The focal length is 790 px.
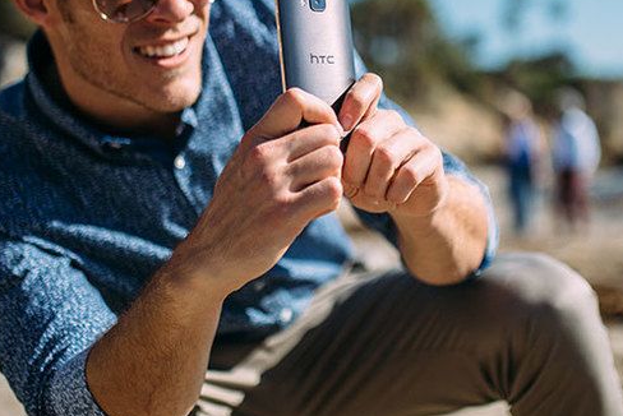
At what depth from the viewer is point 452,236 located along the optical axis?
169 centimetres

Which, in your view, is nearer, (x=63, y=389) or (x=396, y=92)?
(x=63, y=389)

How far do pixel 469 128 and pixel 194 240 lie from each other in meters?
56.2

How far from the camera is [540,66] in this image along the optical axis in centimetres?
7183

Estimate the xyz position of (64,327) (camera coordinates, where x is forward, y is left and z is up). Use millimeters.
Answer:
(1528, 464, -222)

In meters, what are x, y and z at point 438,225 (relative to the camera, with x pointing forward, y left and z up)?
(1.64, -0.27, -0.03)

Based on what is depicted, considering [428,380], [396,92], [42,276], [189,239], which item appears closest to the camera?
[189,239]

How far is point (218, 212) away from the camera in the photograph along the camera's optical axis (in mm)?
1281

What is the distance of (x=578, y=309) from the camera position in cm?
169

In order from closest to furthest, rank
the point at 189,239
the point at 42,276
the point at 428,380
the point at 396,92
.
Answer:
the point at 189,239 → the point at 42,276 → the point at 428,380 → the point at 396,92

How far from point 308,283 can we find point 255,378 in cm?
29

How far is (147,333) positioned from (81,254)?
1.80 ft

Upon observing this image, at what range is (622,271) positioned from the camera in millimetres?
7748

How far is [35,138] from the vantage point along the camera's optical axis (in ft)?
6.15

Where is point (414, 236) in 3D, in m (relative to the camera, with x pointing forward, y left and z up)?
(1.69, -0.22, -0.06)

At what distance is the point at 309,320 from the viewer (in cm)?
209

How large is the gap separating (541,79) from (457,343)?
69.0 metres

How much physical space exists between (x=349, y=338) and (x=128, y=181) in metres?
0.68

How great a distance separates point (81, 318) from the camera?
156cm

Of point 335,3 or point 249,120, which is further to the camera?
point 249,120

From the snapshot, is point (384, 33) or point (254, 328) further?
point (384, 33)

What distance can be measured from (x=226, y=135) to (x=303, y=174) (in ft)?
2.57

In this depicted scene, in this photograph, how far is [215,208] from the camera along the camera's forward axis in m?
1.29
